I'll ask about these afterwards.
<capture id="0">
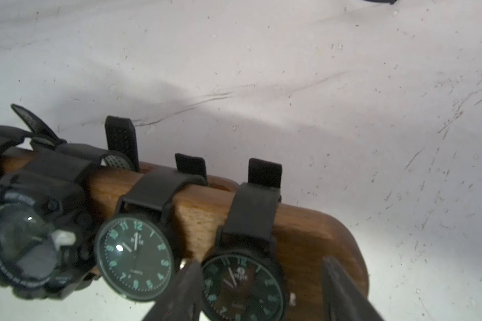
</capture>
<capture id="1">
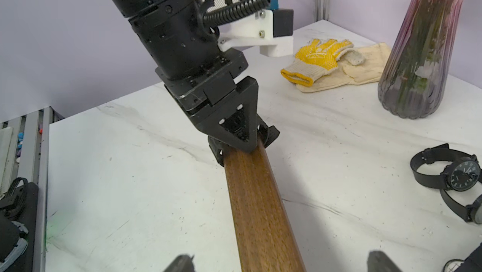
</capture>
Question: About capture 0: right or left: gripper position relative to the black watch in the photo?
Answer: right

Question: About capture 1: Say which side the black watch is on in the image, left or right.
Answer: right

